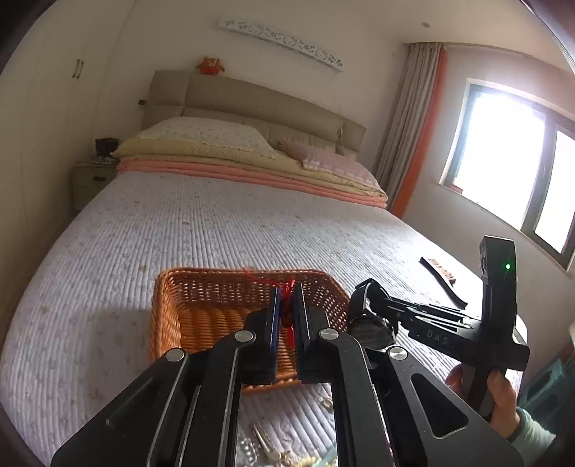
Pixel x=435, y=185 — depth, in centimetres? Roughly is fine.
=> 171 cm
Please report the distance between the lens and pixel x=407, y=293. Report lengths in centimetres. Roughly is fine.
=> 53 cm
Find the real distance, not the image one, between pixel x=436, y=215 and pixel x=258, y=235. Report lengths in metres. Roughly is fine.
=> 1.84 m
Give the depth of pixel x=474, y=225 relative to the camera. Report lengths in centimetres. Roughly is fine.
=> 134 cm
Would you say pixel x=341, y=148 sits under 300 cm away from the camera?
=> yes
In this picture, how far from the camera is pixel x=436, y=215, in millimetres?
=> 1706 mm
